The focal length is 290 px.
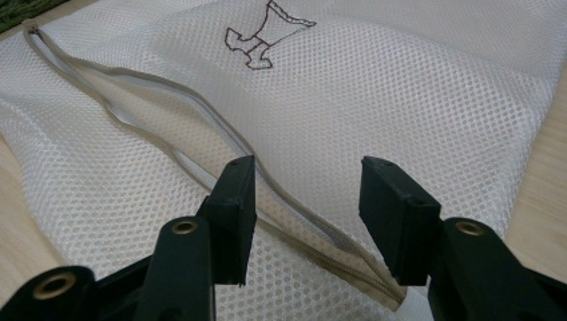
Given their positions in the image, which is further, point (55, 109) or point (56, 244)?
point (55, 109)

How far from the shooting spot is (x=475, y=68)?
0.667 feet

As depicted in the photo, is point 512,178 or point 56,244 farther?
point 512,178

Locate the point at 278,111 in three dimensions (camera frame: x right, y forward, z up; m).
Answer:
(-0.003, 0.197, 0.033)

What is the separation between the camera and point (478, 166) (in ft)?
0.556

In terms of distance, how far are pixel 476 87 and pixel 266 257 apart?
17.9cm

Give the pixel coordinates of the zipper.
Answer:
(155, 139)

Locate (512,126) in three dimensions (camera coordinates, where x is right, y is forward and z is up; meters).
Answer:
(0.145, 0.182, 0.021)

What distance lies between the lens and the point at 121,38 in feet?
0.678

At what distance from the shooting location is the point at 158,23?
0.675 feet

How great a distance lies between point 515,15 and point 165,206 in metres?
0.333

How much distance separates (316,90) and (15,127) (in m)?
0.194

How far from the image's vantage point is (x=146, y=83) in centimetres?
17.2

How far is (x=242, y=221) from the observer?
76 mm

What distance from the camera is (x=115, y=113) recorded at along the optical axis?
19.9cm

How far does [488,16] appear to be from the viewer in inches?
10.33

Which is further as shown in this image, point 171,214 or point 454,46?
point 454,46

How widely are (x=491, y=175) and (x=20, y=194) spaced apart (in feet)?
0.908
